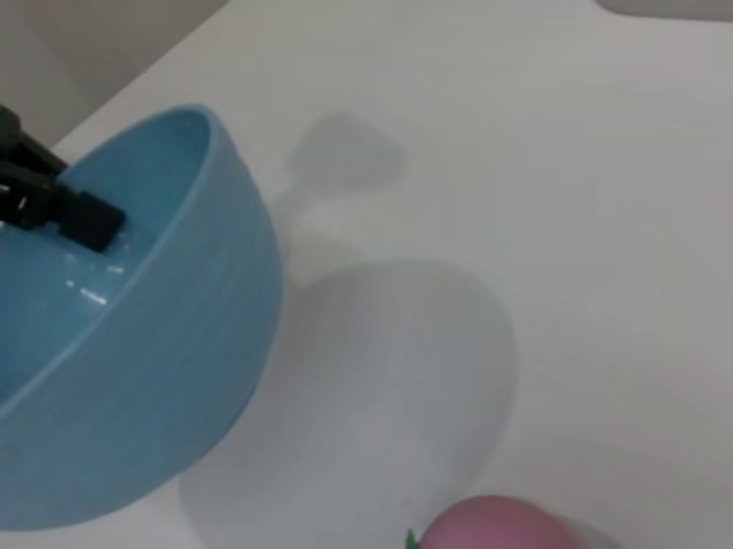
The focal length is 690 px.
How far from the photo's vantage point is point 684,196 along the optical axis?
31.9cm

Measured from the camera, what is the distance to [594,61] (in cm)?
40.9

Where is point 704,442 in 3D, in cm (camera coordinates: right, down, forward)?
(11.5, 5.8, 24.4)

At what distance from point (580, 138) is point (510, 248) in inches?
3.10

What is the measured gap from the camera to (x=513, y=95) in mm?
421

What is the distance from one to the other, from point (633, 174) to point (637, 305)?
7.9cm

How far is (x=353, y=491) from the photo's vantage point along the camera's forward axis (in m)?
0.292

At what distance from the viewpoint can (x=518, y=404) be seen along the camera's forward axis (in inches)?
11.28

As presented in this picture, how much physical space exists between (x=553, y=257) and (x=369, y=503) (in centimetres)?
14.0

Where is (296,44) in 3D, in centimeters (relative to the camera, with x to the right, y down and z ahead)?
(-6.7, -19.9, 59.7)

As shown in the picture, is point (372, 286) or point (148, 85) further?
point (148, 85)

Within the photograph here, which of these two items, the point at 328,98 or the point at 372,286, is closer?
the point at 372,286

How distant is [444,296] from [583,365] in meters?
0.080

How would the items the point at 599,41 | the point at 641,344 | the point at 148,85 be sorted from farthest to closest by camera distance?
the point at 148,85
the point at 599,41
the point at 641,344

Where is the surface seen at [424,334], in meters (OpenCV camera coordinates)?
(0.024, 0.028, 0.332)

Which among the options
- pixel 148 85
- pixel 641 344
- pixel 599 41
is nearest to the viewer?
pixel 641 344

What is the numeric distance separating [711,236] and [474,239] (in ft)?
0.358

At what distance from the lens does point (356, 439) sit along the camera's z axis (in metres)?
0.309

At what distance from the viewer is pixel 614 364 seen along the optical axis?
279 mm

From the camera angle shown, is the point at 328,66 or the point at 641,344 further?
the point at 328,66

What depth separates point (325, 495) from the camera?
297 mm

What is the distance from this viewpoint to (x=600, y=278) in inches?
12.16

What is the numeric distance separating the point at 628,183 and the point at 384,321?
5.36 inches
